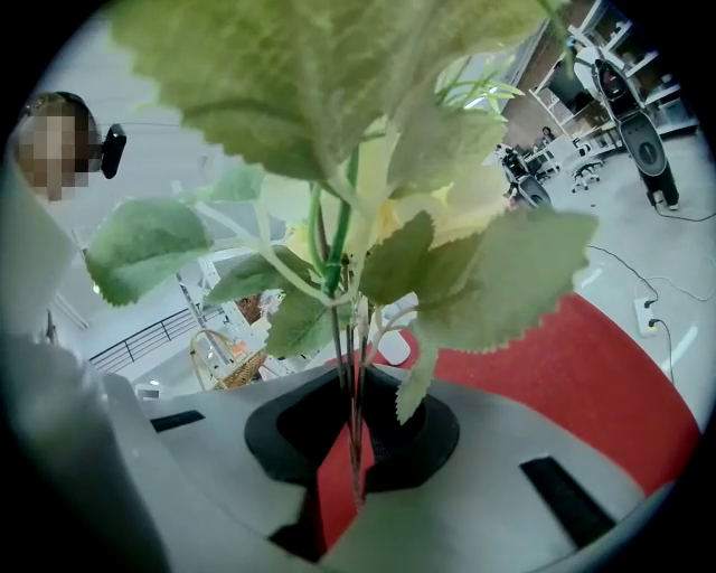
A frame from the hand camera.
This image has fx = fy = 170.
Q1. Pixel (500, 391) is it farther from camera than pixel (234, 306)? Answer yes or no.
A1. no

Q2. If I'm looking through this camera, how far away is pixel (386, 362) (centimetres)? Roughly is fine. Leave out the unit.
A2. 40

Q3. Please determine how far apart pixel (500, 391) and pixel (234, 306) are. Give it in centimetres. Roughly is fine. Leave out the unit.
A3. 79

